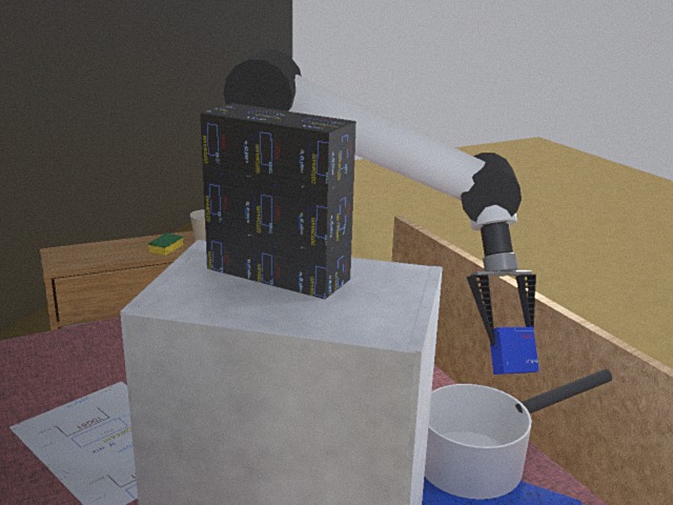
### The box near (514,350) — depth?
1.3 m

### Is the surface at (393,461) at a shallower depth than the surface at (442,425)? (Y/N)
Y

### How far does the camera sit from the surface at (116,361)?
1.5 m

